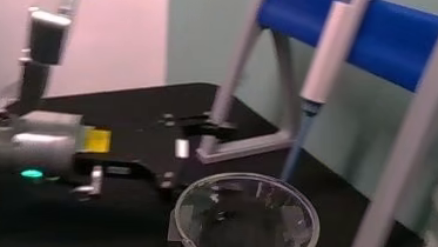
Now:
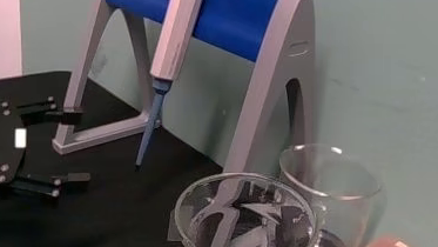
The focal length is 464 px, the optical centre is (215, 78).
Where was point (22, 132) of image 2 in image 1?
[183, 143]
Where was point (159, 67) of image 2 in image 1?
[309, 89]
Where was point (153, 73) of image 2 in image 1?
[303, 94]
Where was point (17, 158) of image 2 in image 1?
[178, 166]
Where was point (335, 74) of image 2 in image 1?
out of view
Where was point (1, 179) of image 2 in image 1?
[166, 184]
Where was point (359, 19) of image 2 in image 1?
out of view
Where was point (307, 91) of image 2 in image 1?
out of view
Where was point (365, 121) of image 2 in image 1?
out of view
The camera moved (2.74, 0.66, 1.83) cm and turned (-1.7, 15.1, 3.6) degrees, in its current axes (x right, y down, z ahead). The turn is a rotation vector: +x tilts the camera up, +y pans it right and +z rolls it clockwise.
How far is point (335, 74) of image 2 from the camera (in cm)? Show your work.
Match in image 1: out of view, so can't triangulate
Depth by eye ≈ 48.2 cm
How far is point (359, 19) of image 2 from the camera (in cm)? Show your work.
Match in image 1: out of view, so can't triangulate
Depth by eye ≈ 45.0 cm
